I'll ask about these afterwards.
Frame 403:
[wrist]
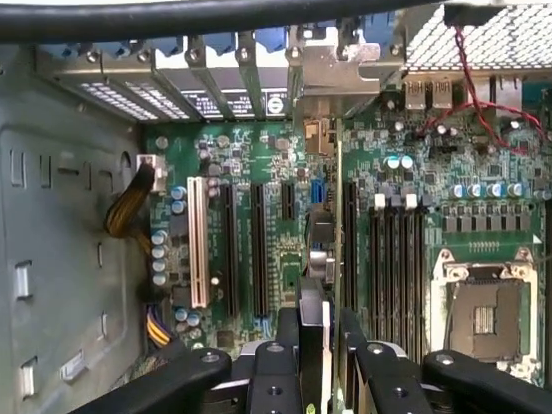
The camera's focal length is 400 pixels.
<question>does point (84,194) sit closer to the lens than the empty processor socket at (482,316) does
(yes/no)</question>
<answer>Yes.</answer>
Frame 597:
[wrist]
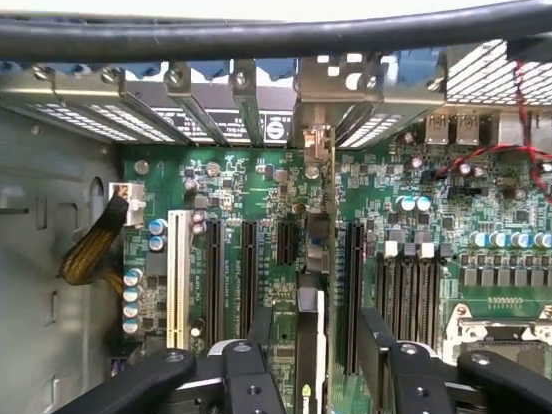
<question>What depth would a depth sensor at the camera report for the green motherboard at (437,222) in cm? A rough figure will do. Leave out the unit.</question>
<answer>23</answer>
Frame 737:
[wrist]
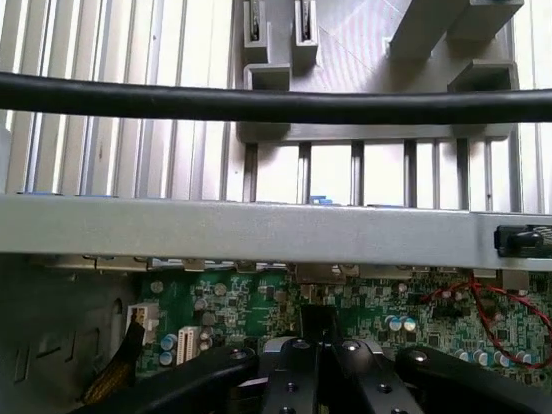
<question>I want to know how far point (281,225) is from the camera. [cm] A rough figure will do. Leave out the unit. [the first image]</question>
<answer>27</answer>
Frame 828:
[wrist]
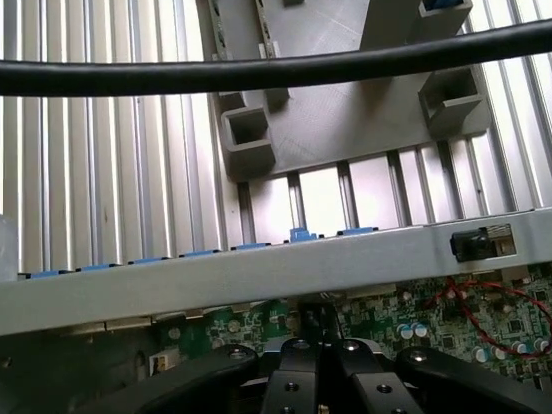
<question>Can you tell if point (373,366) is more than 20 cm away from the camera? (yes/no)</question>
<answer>No.</answer>
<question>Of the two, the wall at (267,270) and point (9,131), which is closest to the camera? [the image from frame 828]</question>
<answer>wall at (267,270)</answer>
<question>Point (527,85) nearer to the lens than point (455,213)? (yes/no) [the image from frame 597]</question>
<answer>Yes.</answer>
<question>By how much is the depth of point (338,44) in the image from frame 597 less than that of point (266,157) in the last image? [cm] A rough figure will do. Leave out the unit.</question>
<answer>21</answer>
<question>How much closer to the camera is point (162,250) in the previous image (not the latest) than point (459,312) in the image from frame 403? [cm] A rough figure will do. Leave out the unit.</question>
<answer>16</answer>
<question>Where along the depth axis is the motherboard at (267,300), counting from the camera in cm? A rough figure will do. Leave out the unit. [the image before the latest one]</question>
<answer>26</answer>
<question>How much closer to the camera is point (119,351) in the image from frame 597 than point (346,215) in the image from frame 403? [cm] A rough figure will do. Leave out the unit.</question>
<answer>4</answer>
